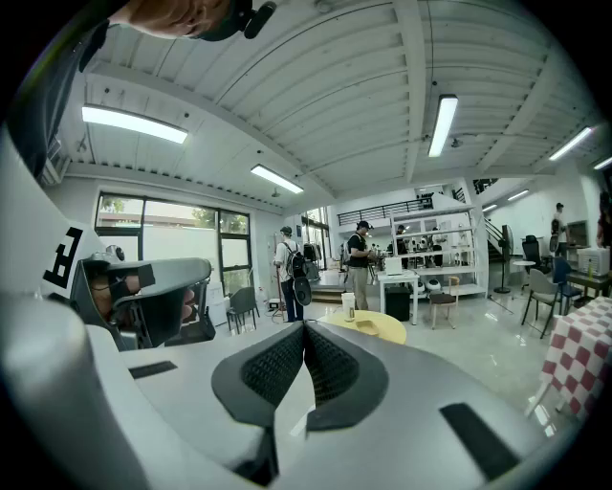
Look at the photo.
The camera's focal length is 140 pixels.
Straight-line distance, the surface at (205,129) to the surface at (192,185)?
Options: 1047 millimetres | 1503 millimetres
1503 millimetres
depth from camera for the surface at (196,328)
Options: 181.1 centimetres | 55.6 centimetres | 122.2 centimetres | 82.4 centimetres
122.2 centimetres
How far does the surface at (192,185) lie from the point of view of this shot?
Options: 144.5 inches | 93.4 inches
93.4 inches
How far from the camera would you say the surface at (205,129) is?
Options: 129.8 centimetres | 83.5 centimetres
129.8 centimetres
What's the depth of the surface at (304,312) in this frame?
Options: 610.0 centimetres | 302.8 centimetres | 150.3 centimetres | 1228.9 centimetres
302.8 centimetres
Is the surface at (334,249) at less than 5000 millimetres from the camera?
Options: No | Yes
No
